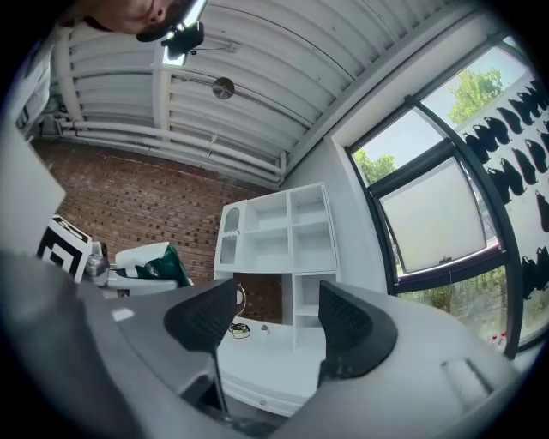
Taking depth into account, what's the distance between the spot at pixel <374, 184> and the spot at pixel <220, 267> (cm)? 154.8
Taking depth into account, what's the distance between the spot at pixel <209, 260> and the spot at pixel <211, 120> (cm)? 171.2
Taking depth into account, what's the distance between the spot at pixel <246, 185> and the spot at pixel <287, 331> (cm)? 178.3
How far away from the viewer does the spot at pixel <220, 267> sit (cm)? 101.1
Please tell me the depth of the spot at pixel <287, 331> as seen from the camera. (Unit: cm) 78.8
Work out how far the spot at pixel <246, 185> is from the camera's viewpoint. (Unit: cm) 185.4
Give me the range from the camera to the spot at pixel <211, 120>. (Unit: cm) 133.7
From the camera, how far is the spot at pixel <209, 260> (cm)? 124.9
